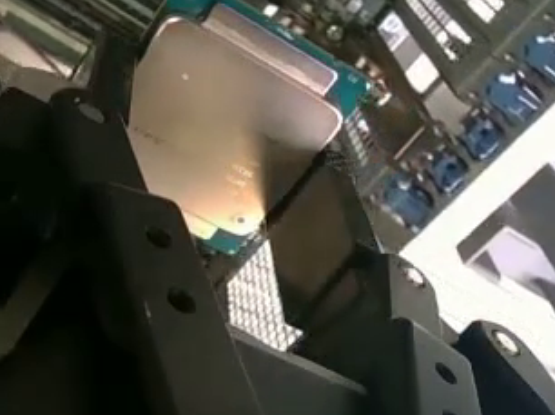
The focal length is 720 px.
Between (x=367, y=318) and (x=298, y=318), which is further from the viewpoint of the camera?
(x=298, y=318)

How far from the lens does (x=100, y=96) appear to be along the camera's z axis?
0.403 ft

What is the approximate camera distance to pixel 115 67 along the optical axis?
0.13 m

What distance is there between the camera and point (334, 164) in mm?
151

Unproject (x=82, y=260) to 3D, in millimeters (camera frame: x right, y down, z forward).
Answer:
(-23, 6, 85)

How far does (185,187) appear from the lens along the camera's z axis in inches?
5.92

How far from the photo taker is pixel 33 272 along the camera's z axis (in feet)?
0.30

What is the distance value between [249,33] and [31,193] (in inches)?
2.15

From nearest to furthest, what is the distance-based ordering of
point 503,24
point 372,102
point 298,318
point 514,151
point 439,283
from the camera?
1. point 298,318
2. point 514,151
3. point 503,24
4. point 372,102
5. point 439,283

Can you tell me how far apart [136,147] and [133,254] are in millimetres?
65

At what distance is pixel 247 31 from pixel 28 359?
0.08 metres

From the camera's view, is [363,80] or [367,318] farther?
[363,80]

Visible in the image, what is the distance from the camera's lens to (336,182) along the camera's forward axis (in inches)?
5.77

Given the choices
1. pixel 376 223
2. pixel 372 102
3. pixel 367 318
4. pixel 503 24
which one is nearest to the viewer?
pixel 367 318

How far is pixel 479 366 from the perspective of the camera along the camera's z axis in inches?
4.57

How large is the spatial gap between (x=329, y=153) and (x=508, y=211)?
1.187ft

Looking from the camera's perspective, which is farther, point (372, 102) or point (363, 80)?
point (372, 102)

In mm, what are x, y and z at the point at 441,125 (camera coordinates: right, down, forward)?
(69, -35, 312)

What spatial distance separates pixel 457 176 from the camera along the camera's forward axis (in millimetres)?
304

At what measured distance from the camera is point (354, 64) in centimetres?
38.4

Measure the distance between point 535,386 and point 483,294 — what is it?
0.47 m

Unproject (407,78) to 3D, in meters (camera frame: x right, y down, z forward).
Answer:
(0.060, -0.061, 0.342)

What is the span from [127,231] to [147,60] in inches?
2.30
